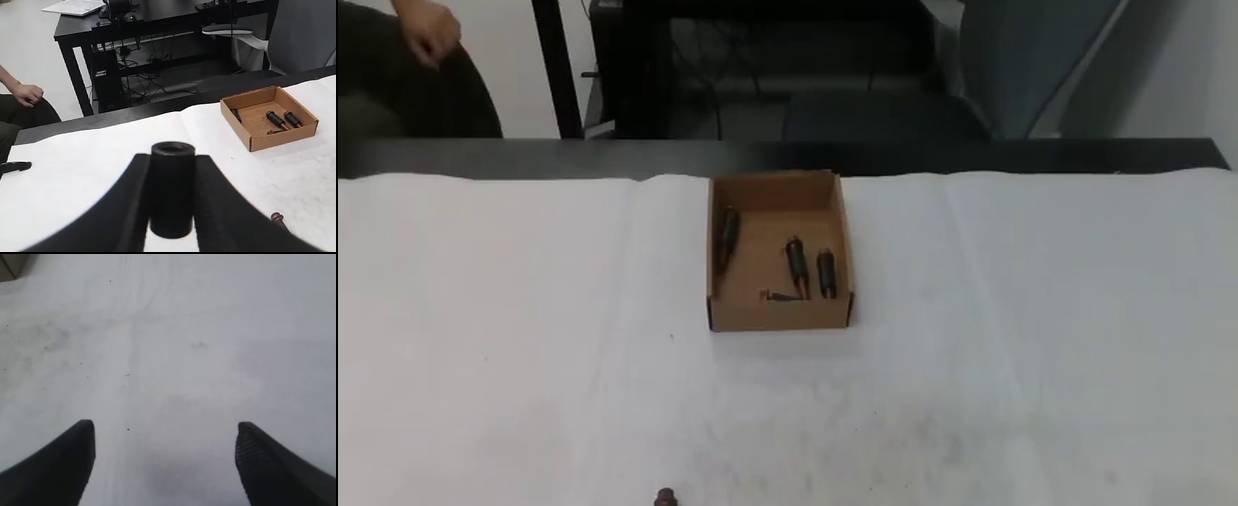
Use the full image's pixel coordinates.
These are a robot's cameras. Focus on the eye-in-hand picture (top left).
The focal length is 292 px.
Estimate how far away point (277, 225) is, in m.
0.071
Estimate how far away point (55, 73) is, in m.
2.691
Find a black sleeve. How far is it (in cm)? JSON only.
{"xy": [172, 188], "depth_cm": 10.7}
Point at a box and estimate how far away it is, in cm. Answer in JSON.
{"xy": [267, 139], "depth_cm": 59.6}
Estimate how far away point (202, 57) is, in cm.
248.7
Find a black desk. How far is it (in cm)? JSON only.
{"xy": [175, 9], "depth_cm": 155.0}
